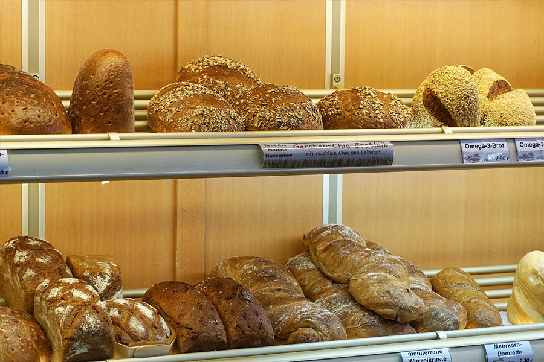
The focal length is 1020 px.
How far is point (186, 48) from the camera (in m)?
2.32
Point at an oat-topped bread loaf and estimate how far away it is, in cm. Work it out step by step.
Pixel: (191, 111)
Edges: (147, 106), (239, 117)
Size in pixels = √((239 − 147)² + (117 − 106)²) = 93 px
Physical size ≈ 17.1 cm
Distance from the camera = focal length × physical size ÷ size in pixels = 1020 × 17.1 ÷ 93 = 187.5 cm
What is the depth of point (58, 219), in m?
2.30
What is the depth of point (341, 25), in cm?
247.8
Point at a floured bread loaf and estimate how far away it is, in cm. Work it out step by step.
Pixel: (446, 99)
Edges: (413, 114), (476, 86)
Size in pixels = √((476 − 413)² + (114 − 86)²) = 69 px
Physical size ≈ 13.9 cm
Distance from the camera = focal length × physical size ÷ size in pixels = 1020 × 13.9 ÷ 69 = 205.5 cm
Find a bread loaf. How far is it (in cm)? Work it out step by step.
Pixel: (282, 300)
Edges: (226, 259), (344, 338)
Size in pixels = √((344 − 226)² + (338 − 259)²) = 142 px
Physical size ≈ 28.8 cm
Distance from the camera = focal length × physical size ÷ size in pixels = 1020 × 28.8 ÷ 142 = 206.9 cm
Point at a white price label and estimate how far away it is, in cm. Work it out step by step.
Pixel: (485, 151)
Edges: (461, 150), (509, 152)
Size in pixels = √((509 − 461)² + (152 − 150)²) = 48 px
Physical size ≈ 8.8 cm
Distance from the camera = focal length × physical size ÷ size in pixels = 1020 × 8.8 ÷ 48 = 187.0 cm
